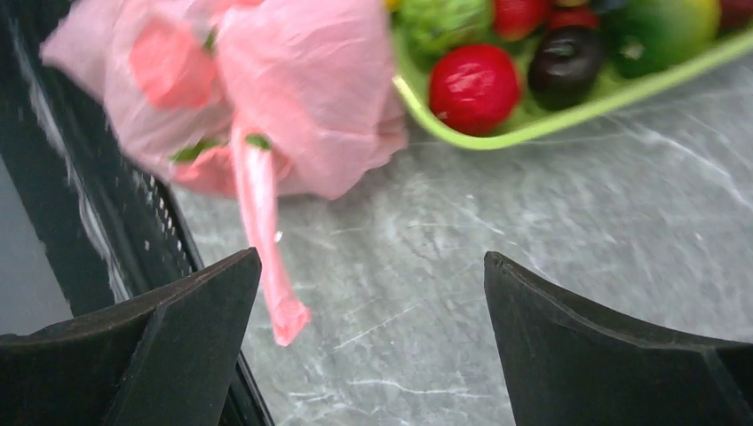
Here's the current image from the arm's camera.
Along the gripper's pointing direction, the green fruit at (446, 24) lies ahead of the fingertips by 0.217 m.
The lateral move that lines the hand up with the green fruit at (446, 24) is 0.053 m right.
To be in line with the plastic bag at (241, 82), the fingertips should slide 0.074 m left.
